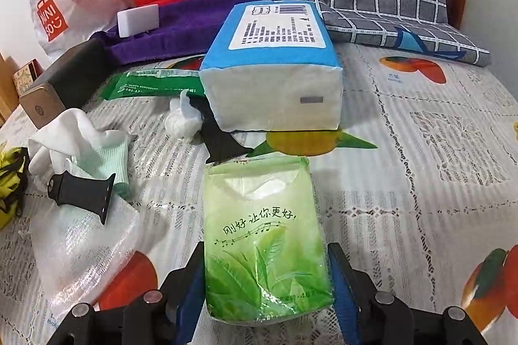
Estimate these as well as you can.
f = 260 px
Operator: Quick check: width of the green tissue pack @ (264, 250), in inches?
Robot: around 2.0 inches
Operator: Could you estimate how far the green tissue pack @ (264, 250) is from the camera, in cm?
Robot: around 10.1 centimetres
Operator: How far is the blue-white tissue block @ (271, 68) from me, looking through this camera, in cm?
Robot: around 13.9 centimetres
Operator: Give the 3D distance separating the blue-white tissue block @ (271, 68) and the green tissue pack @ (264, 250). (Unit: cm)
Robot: around 10.1 centimetres
